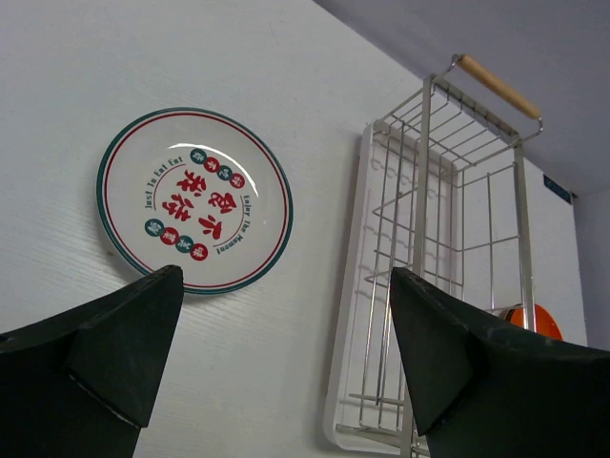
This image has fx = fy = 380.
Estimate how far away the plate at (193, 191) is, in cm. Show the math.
True size ≈ 19.9 cm
Edge pixels: (102, 160), (288, 238)
Size in the image = sqrt((288 - 102)^2 + (238 - 160)^2) = 202 px
Depth = focal length * true size / size in the image = 380 * 19.9 / 202 = 37.4 cm
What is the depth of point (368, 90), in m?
0.598
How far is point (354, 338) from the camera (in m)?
0.454
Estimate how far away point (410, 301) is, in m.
0.120
